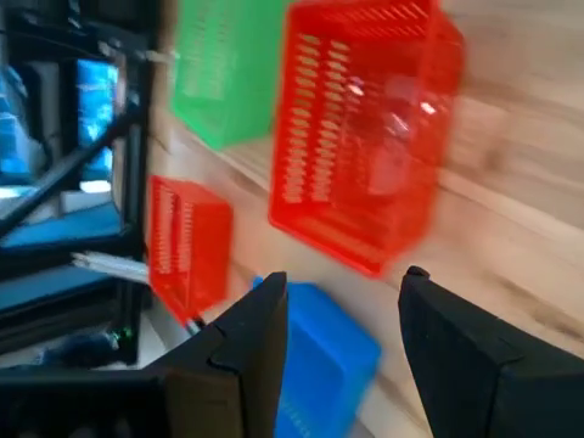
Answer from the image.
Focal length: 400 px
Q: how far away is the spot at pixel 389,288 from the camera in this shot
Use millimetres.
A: 289 millimetres
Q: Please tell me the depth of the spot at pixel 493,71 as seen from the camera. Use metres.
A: 0.215 metres
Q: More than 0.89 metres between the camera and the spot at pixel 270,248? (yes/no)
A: no
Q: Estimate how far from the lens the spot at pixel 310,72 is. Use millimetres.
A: 280 millimetres
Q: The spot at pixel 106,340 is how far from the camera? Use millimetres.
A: 767 millimetres
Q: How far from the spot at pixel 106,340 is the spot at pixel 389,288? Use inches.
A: 26.2 inches
